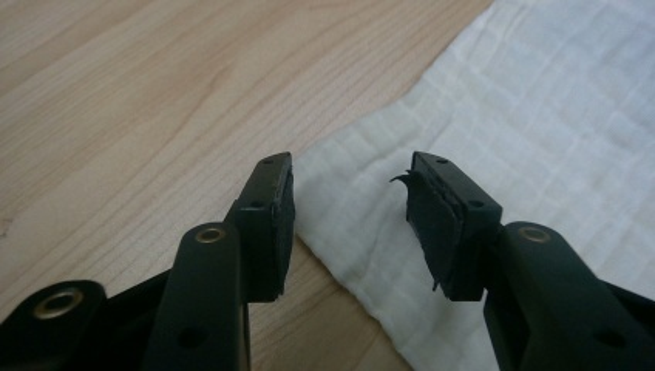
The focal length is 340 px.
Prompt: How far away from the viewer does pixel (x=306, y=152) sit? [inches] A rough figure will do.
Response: It's about 5 inches away.

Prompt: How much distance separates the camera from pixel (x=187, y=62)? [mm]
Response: Estimated at 141 millimetres.

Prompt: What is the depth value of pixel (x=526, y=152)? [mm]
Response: Its depth is about 119 millimetres.

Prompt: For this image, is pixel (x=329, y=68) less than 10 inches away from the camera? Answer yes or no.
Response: Yes.

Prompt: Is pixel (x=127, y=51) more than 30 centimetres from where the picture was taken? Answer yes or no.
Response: No.

